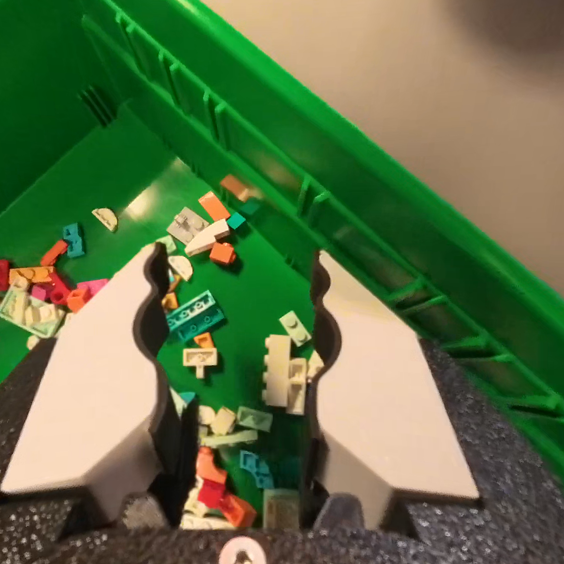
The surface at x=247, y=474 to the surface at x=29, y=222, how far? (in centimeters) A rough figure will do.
17 cm
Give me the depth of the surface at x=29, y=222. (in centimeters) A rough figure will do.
20 cm
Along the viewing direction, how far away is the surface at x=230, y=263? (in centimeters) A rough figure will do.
19 cm
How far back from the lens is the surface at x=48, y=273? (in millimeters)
184 mm
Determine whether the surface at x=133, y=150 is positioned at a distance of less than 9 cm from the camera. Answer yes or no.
No
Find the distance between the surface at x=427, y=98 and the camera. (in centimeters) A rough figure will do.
22 cm
